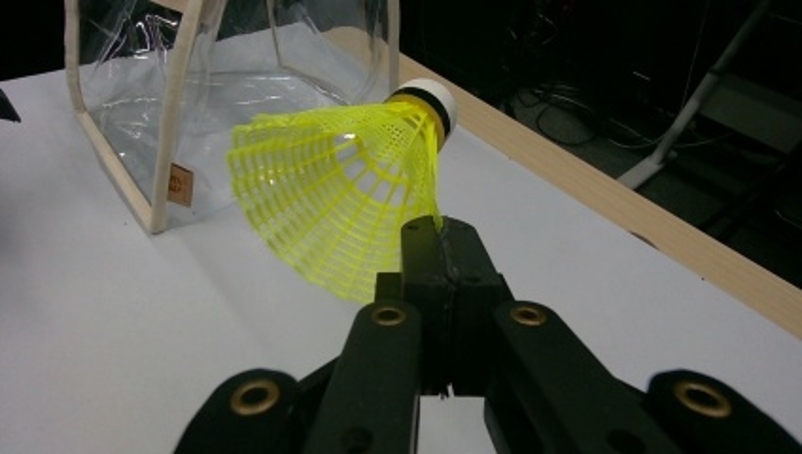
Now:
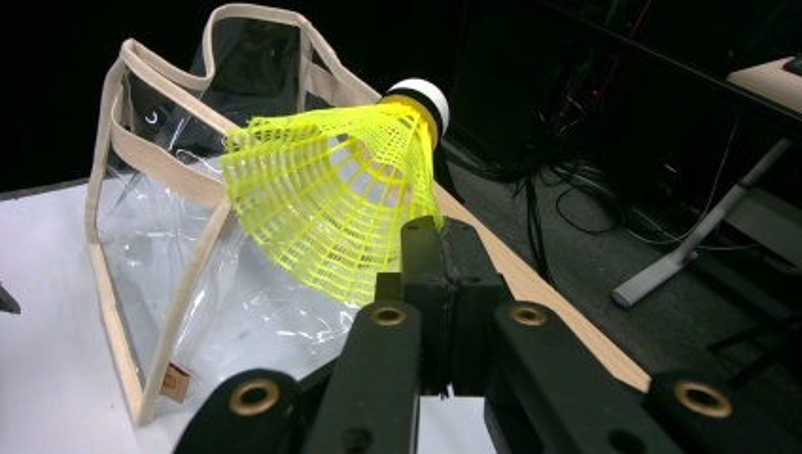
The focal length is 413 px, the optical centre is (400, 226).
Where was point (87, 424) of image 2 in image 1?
[105, 236]
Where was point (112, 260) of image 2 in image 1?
[102, 123]
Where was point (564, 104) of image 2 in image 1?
[535, 22]
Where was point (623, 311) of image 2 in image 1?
hidden
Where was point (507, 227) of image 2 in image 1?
hidden
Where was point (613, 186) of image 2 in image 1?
[591, 99]
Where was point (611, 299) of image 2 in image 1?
hidden
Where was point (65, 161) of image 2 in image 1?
hidden
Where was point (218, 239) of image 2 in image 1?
[201, 18]
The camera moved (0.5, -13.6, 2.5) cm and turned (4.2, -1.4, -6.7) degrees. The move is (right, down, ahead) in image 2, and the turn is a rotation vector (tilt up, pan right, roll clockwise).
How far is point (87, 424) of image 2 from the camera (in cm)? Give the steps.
Same point in image 1: (105, 236)
Lens distortion: small
Without the rotation = (105, 236) rotated by (-4.2, 1.4, 6.7) degrees = (119, 232)
Parallax in y = 232 - 424 = -192 px
Pixels from centre = 232 - 226 = 6 px
Depth = (focal length * move down - pixels from centre * move ahead) / parallax = (413 * (-13.6) - 6 * 2.5) / (-192) = (-5616.8 - 15) / (-192) = -5631.8 / (-192) = 29.3 cm
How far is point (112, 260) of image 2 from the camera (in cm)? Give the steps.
Same point in image 1: (102, 123)
Lens distortion: small
Without the rotation = (102, 123) rotated by (-4.2, 1.4, 6.7) degrees = (134, 124)
Parallax in y = 124 - 260 = -136 px
Pixels from centre = 124 - 226 = -102 px
Depth = (focal length * move down - pixels from centre * move ahead) / parallax = (413 * (-13.6) - (-102) * 2.5) / (-136) = (-5616.8 - (-255)) / (-136) = -5361.8 / (-136) = 39.4 cm
